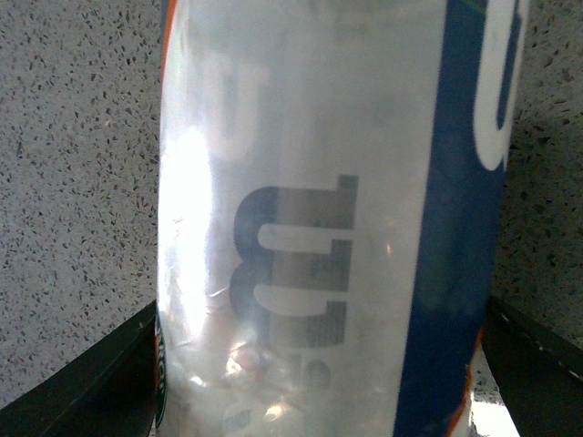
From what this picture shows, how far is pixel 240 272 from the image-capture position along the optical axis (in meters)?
0.067

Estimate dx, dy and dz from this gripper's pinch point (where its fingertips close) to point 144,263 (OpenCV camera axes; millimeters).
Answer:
(-68, -6, 46)

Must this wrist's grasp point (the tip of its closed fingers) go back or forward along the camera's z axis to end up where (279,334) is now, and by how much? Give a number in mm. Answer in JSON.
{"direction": "back", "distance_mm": 34}

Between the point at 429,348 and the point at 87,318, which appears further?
the point at 87,318

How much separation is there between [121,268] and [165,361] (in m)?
0.087

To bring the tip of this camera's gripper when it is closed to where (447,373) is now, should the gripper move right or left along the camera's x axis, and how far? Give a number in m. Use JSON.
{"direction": "right", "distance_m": 0.023}

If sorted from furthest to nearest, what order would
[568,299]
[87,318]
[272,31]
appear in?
[87,318]
[568,299]
[272,31]

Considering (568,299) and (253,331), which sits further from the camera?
(568,299)

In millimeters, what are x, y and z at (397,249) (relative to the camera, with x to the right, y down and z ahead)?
(19, 5, 64)

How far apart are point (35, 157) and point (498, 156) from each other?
0.597 feet

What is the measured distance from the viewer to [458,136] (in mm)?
64

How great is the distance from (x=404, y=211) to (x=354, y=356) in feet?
0.091

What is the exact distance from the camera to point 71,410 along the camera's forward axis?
59mm

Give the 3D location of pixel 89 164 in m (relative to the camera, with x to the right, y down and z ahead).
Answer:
(-0.085, -0.025, 0.152)

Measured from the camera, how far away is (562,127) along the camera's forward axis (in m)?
0.101

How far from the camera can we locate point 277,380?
0.221 ft

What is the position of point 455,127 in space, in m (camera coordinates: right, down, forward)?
(0.029, -0.017, 0.064)

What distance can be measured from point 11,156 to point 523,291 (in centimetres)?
21.6

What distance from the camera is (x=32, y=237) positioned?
16.7cm

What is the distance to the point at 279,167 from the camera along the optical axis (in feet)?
0.207

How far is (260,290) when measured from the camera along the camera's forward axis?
6.6 cm

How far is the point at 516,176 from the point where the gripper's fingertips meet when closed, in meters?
0.069

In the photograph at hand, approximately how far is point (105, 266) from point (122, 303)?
0.018 meters

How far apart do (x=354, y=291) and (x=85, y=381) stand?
51 mm

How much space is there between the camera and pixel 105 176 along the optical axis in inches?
5.90

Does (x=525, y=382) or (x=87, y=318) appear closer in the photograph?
(x=525, y=382)

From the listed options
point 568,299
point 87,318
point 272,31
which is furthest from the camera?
point 87,318
